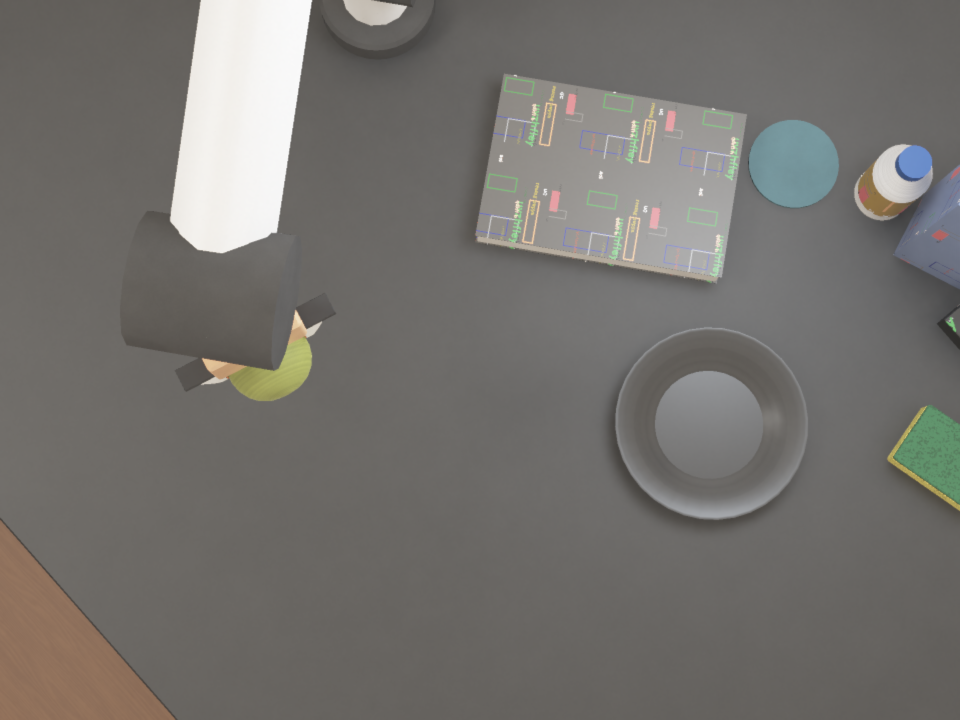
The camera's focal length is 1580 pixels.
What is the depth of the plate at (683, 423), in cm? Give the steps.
Real span ≈ 18.0 cm
Edges: (615, 423), (807, 423)
Apparent span = 807 − 615 = 192 px
Depth = focal length × real span / apparent span = 1580 × 18.0 / 192 = 148.1 cm
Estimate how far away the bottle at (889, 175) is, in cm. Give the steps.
Real span ≈ 5.0 cm
Edges: (875, 161), (914, 200)
Apparent span = √((914 − 875)² + (200 − 161)²) = 55 px
Depth = focal length × real span / apparent span = 1580 × 5.0 / 55 = 143.6 cm
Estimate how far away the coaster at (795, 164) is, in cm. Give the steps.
Real span ≈ 8.7 cm
Edges: (748, 164), (838, 164)
Apparent span = 838 − 748 = 90 px
Depth = focal length × real span / apparent span = 1580 × 8.7 / 90 = 152.7 cm
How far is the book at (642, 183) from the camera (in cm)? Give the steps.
Real span ≈ 23.5 cm
Edges: (489, 158), (733, 199)
Apparent span = √((733 − 489)² + (199 − 158)²) = 247 px
Depth = focal length × real span / apparent span = 1580 × 23.5 / 247 = 150.3 cm
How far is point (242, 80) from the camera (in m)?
0.930
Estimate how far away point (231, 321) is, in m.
0.941
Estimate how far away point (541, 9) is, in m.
1.555
